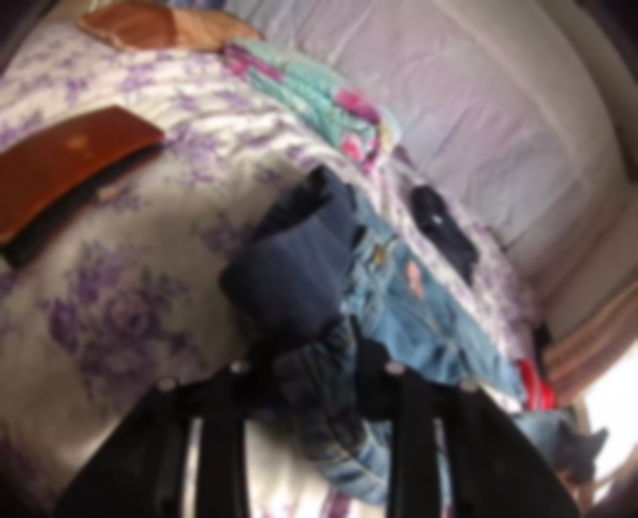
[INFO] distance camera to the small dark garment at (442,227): 53.3 centimetres
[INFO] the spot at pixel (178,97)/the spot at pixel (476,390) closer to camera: the spot at pixel (476,390)
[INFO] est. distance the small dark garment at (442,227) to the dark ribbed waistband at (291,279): 54.3 centimetres
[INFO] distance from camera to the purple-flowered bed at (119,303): 8.0 centimetres
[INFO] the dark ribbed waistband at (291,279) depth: 9.9 centimetres
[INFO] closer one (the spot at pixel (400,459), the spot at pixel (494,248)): the spot at pixel (400,459)
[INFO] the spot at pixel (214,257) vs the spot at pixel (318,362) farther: the spot at pixel (214,257)
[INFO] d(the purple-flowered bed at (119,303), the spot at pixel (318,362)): 8.7 centimetres
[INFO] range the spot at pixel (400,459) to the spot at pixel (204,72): 48.8 centimetres
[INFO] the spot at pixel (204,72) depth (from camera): 28.7 centimetres
